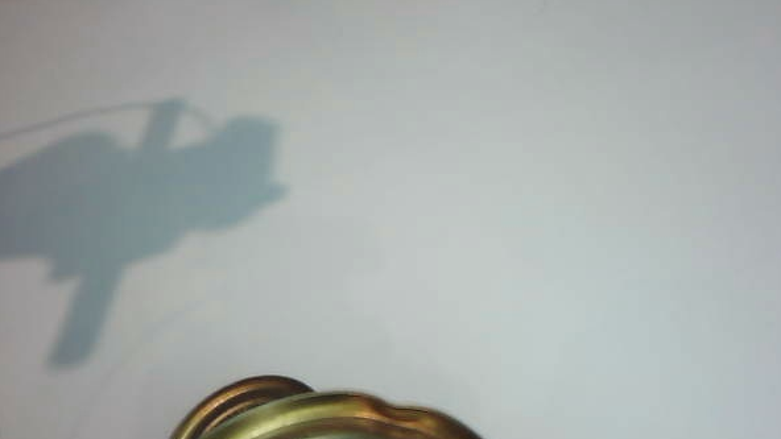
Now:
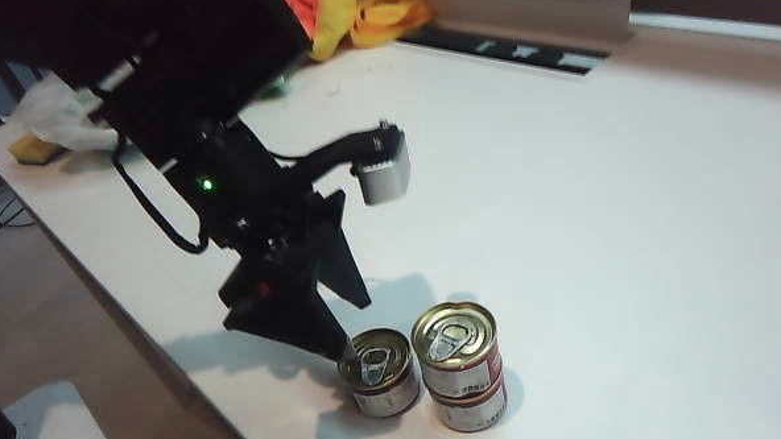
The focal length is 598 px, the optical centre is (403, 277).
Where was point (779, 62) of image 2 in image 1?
out of view
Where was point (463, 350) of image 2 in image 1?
out of view
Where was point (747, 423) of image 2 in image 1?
out of view
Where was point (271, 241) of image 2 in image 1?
out of view
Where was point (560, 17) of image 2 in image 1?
out of view
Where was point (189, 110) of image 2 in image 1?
moved
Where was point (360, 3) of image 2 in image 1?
out of view
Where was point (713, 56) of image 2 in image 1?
out of view
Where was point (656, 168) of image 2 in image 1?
out of view
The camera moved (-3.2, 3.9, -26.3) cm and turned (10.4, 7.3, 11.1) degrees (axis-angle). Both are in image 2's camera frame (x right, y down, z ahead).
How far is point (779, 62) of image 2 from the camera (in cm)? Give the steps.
In image 1: out of view, so can't triangulate
Estimated depth ≈ 64.9 cm
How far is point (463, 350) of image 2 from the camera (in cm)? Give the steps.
In image 1: out of view, so can't triangulate
Estimated depth ≈ 36.2 cm
